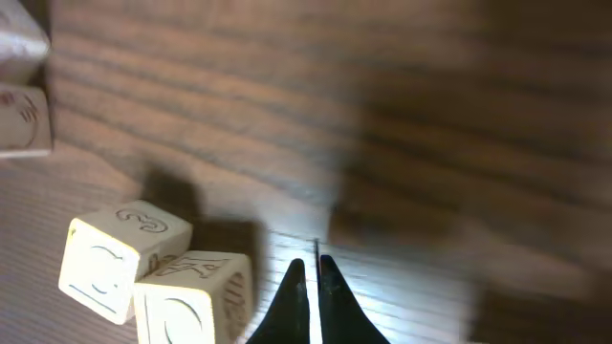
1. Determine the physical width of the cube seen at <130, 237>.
3.3 cm.
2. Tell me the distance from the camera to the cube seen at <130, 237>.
10.7 cm.
